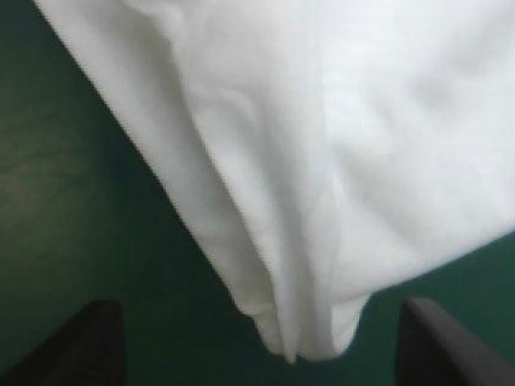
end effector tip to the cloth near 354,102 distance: 5.5 centimeters.
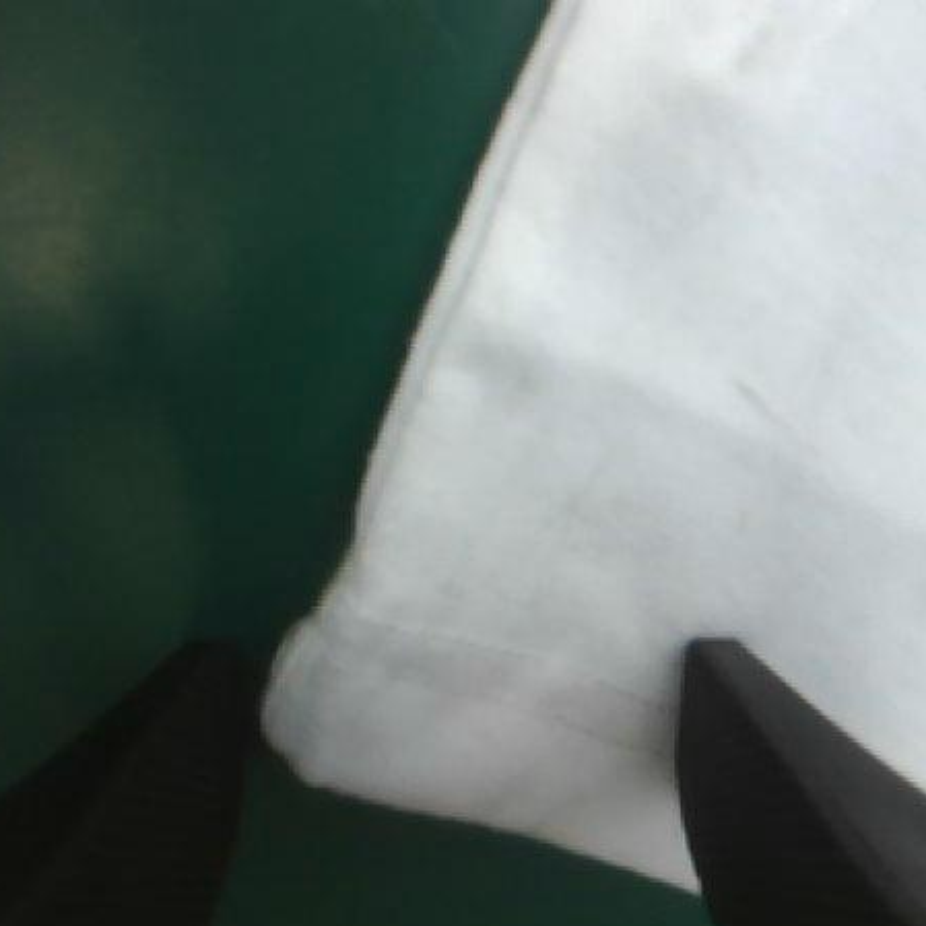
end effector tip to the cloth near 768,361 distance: 5.2 centimeters.
